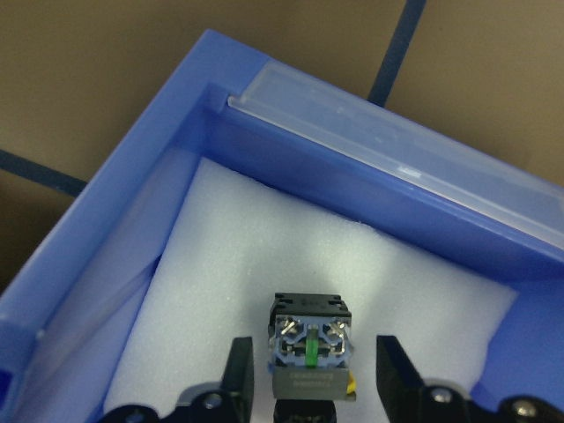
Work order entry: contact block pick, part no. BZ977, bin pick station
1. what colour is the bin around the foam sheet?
The bin is blue.
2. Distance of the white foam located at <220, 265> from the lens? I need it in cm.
about 19.9 centimeters
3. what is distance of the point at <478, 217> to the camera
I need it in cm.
about 16.6 centimeters
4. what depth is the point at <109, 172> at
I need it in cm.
about 11.7 centimeters
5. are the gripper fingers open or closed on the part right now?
The gripper fingers are open, with a gap on either side of the part.
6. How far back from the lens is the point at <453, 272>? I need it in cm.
about 20.7 centimeters
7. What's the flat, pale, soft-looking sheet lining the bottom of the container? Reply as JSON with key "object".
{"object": "foam sheet"}
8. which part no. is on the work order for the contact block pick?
The part number on the work order is BZ977.
